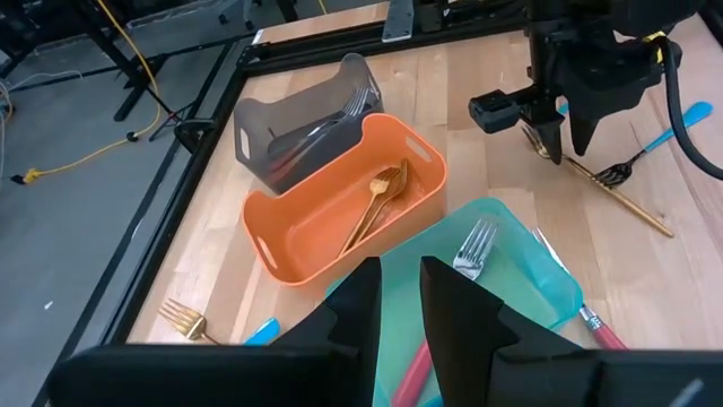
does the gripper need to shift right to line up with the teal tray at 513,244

Yes.

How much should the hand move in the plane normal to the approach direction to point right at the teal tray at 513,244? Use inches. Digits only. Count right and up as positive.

5.1, -3.7

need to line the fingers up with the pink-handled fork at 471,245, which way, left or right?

right

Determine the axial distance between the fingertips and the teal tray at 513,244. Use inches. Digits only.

8.5

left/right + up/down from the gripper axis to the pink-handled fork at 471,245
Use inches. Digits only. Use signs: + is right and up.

3.7, -4.1

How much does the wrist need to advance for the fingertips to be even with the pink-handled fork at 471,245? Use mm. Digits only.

232

